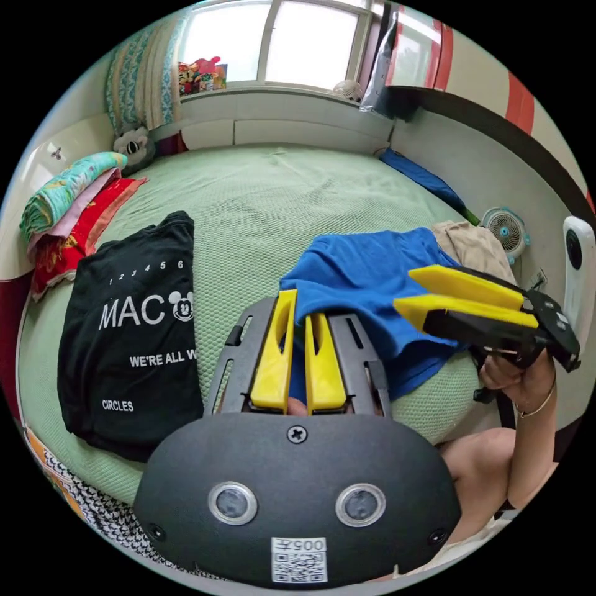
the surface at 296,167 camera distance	0.741 metres
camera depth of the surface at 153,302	0.217 metres
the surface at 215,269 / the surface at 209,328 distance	0.127 metres
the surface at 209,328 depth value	0.260 metres
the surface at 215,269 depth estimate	0.321 metres
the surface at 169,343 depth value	0.210 metres
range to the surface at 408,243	0.428 metres
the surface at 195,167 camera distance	0.692 metres
